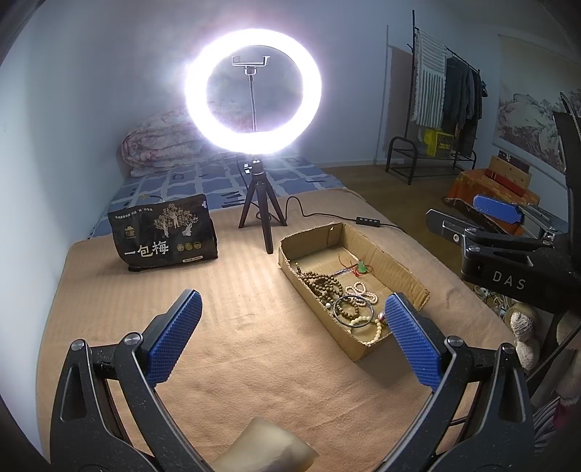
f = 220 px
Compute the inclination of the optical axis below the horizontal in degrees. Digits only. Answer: 35
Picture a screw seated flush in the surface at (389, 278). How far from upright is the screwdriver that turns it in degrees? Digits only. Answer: 77
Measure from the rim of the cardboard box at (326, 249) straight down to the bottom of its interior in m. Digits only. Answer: 0.055
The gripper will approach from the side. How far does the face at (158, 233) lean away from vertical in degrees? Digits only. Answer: 11
